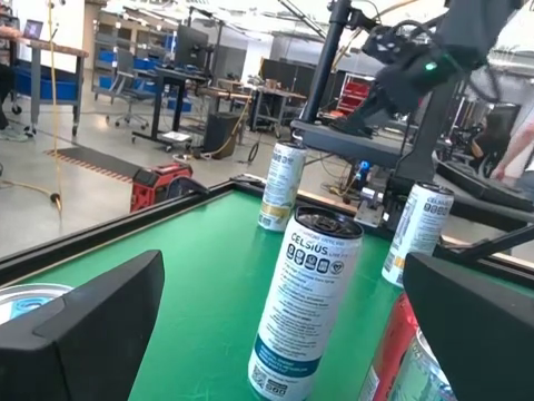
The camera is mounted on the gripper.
[request] Does the ray from the fingers go within 3 cm of the white can @ (x=322, y=243)?
[reply] No
[request] So how far away from us is the white can @ (x=322, y=243) in this picture? Round it.
[reply] About 24 cm
